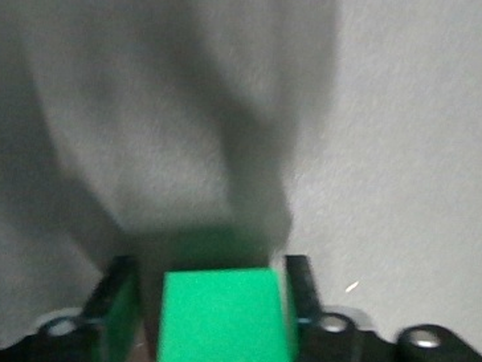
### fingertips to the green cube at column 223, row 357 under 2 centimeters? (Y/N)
N.

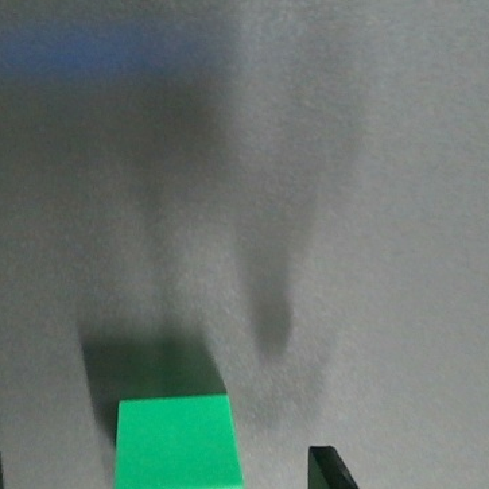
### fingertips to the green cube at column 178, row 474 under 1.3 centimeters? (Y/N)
N.

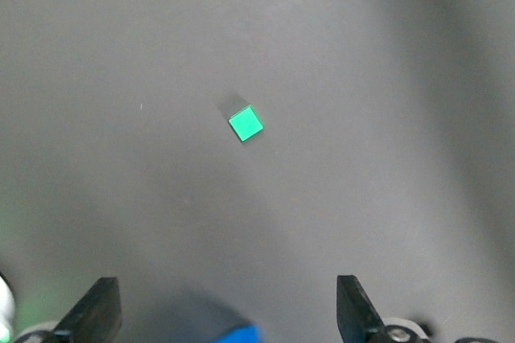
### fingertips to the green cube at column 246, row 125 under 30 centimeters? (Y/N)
N.

